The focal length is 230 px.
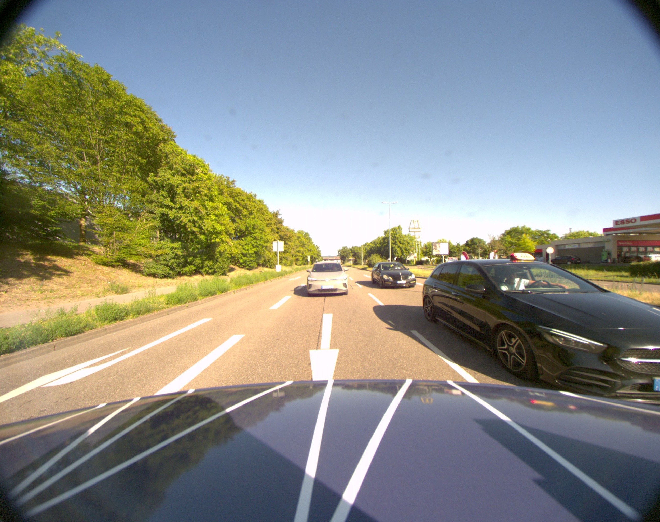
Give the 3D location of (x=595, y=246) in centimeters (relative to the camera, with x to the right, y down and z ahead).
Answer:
(4184, -269, 3669)

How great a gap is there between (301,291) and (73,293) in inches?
382

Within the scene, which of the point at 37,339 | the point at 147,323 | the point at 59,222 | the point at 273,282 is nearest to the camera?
the point at 37,339

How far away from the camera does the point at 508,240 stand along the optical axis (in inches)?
2500

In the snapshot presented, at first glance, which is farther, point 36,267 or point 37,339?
point 36,267

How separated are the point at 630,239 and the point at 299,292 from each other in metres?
51.0

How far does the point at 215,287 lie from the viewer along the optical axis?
11.5 metres

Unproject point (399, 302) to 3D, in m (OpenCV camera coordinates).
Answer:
(2.69, 1.54, 9.13)

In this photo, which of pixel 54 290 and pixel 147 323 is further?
pixel 54 290

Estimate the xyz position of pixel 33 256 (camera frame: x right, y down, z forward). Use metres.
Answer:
(-13.90, -0.32, 10.83)

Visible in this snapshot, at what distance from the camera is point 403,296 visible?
10577mm

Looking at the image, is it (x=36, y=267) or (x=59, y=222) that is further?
(x=59, y=222)

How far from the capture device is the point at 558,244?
42.8m

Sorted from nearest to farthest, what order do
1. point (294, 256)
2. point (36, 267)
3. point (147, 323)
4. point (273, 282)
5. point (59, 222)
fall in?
1. point (147, 323)
2. point (36, 267)
3. point (59, 222)
4. point (273, 282)
5. point (294, 256)

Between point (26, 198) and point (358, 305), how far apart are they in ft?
45.6

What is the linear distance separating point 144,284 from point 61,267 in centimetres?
321

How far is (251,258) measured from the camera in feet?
96.9

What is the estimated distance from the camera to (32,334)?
524 cm

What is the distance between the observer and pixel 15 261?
386 inches

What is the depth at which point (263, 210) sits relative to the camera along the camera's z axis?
3369cm

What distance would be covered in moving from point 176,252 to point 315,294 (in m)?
10.3

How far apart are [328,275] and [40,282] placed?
11690 mm

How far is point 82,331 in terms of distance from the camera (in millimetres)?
5193
